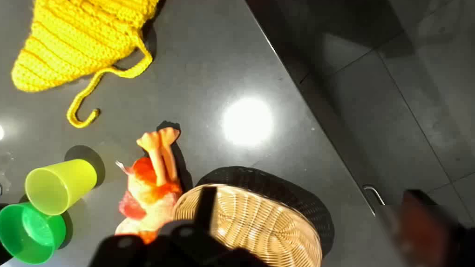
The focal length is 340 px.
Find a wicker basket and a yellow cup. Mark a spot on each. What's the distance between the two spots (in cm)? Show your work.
Wicker basket: at (266, 229), depth ≈ 52.9 cm
Yellow cup: at (69, 183), depth ≈ 50.9 cm
Offset in the image plane ≈ 30.4 cm
Depth offset = 52.9 − 50.9 = 2.0 cm
Total distance = √(offset in the image plane² + depth offset²) = √(30.4² + 2.0²) = 30.5 cm
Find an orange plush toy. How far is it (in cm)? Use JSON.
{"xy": [152, 195], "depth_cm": 48.5}
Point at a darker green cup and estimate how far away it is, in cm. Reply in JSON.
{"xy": [31, 232], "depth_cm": 63.4}
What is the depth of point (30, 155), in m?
0.59
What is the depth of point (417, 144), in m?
1.39
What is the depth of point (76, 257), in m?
0.64
